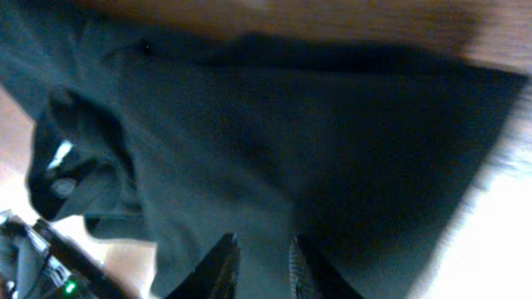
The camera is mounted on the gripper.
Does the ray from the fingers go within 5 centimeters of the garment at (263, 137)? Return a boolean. true
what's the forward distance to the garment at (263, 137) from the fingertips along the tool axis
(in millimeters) 30 millimeters
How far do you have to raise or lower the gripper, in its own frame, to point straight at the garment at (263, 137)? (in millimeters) up by 30 millimeters
